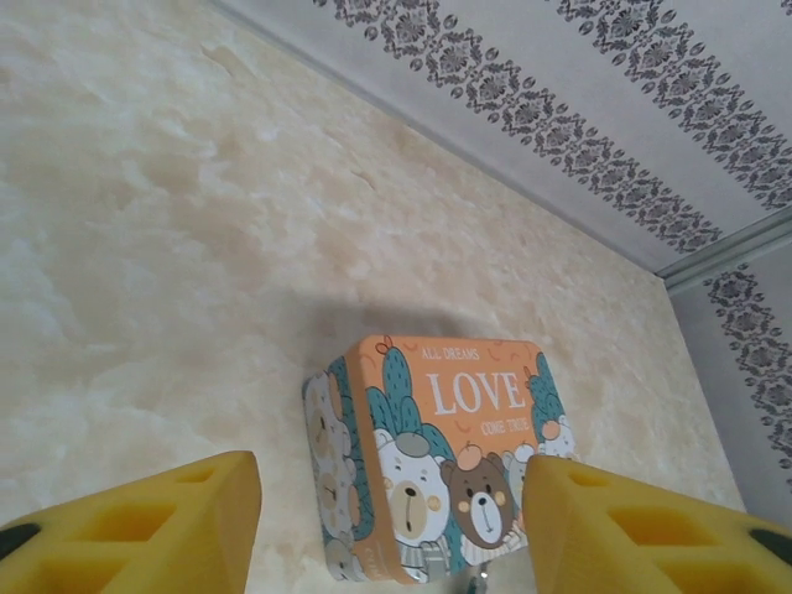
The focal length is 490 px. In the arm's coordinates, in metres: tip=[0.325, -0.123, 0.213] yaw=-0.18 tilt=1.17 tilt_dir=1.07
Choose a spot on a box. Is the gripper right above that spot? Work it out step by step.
Box: pixel (433, 446)
Going straight down, the gripper lands at: (131, 567)
Offset right in the picture ≈ 0.122 m
Offset up in the picture ≈ 0.063 m
Picture right, in the arm's axes = (cos(yaw), sin(yaw)) = (cos(-0.18), sin(-0.18)) = (0.984, -0.179)
Picture up, in the arm's axes = (-sin(yaw), cos(yaw)) = (0.179, 0.984)
Move = offset right × picture right + offset up × picture up = 0.122 × (0.984, -0.179) + 0.063 × (0.179, 0.984) = (0.131, 0.040) m
Target = tip + move = (0.325, -0.123) + (0.131, 0.040) = (0.456, -0.083) m
Distance to move = √(0.131² + 0.040²) = 0.137 m
Lined up (within 0.02 m)? 0.137 ≥ 0.02, so no
